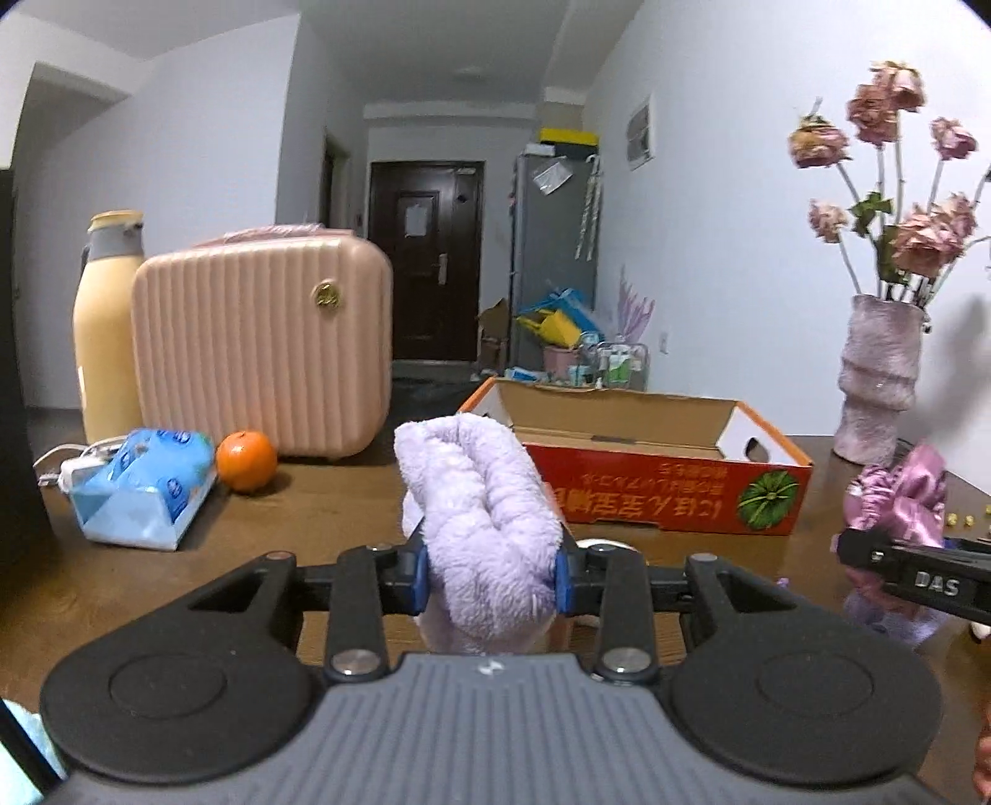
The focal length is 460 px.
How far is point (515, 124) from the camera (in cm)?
406.0
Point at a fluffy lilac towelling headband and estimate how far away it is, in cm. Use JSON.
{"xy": [472, 482], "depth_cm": 13.8}
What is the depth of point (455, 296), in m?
4.694
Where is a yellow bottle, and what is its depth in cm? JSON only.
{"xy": [115, 252], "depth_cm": 42.0}
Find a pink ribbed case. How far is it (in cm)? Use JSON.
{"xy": [235, 342], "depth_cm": 42.5}
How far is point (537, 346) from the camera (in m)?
2.986
